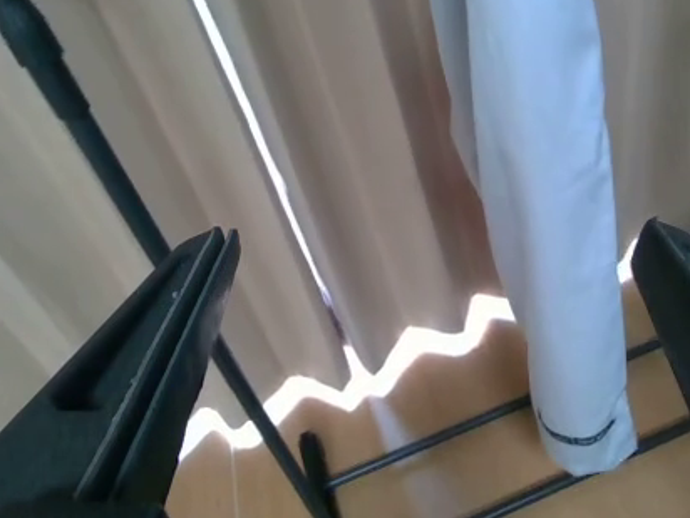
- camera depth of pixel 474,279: 93.8 centimeters
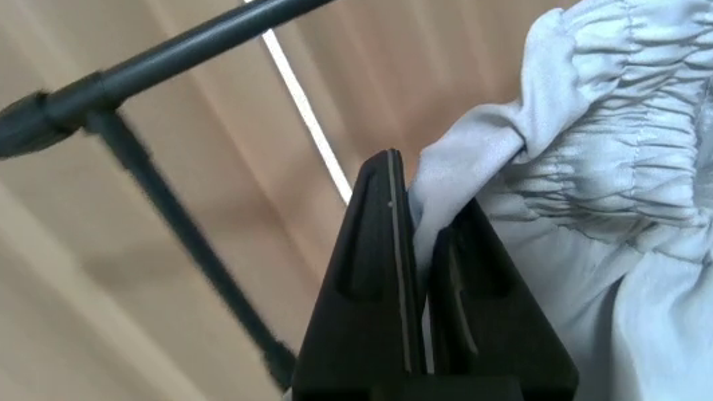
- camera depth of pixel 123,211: 55.5 centimeters
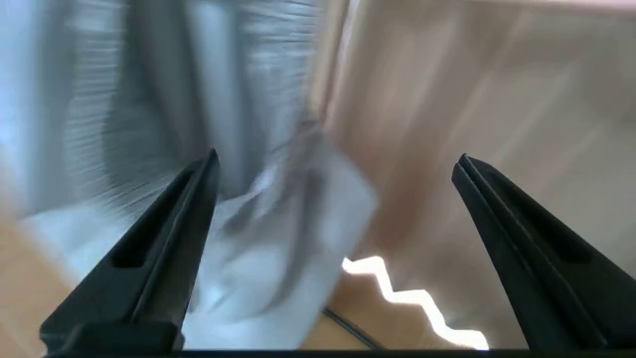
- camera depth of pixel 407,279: 98.4 centimeters
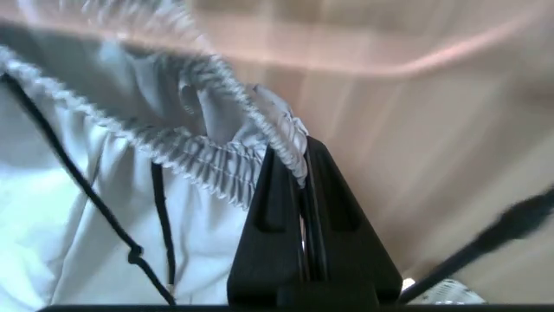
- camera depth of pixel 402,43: 47.7 centimeters
